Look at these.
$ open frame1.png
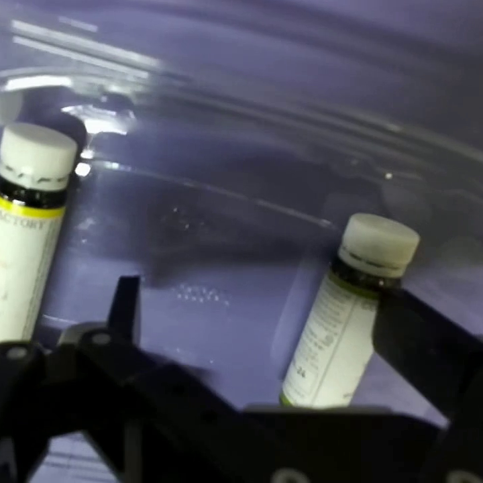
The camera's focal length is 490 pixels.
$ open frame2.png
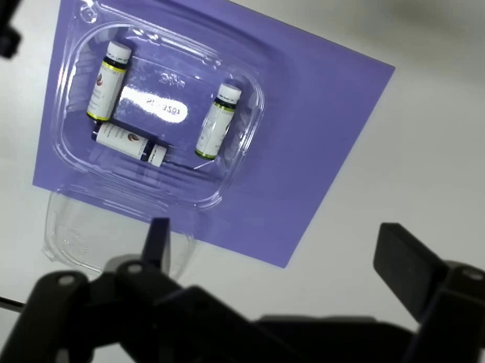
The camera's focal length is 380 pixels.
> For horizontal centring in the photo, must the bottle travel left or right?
right
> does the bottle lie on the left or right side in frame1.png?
right
